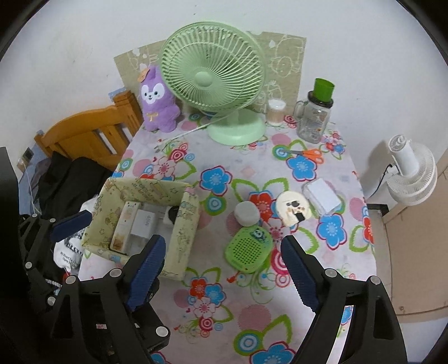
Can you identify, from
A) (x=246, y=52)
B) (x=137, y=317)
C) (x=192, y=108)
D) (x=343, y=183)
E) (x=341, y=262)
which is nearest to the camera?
(x=137, y=317)

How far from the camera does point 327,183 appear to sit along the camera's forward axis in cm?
36.8

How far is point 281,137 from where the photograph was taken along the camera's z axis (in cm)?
45.8

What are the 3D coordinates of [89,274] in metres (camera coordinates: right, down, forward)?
(-0.323, 0.201, 0.289)

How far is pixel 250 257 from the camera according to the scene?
0.294 metres

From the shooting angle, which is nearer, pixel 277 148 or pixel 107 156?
pixel 277 148

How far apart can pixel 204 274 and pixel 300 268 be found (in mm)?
250

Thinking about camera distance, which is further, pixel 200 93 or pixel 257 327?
pixel 200 93

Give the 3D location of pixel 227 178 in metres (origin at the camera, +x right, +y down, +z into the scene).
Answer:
(0.011, -0.030, 0.399)

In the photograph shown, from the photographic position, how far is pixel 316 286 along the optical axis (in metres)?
0.063

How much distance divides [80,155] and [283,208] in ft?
3.541

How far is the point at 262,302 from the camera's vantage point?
0.834ft

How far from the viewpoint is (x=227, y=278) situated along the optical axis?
284mm

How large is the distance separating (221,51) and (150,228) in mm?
348

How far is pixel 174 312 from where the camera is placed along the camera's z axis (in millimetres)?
254

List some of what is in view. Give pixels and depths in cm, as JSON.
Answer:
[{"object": "yellow patterned box", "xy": [182, 232], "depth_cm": 25.3}, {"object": "round cream compact", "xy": [293, 209], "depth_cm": 33.4}, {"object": "green speaker", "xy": [249, 247], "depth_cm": 30.4}, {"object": "white flat box", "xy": [323, 195], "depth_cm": 32.0}, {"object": "white puck", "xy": [247, 214], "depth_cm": 32.4}]

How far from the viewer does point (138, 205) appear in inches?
13.73

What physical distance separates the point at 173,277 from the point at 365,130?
0.801 metres
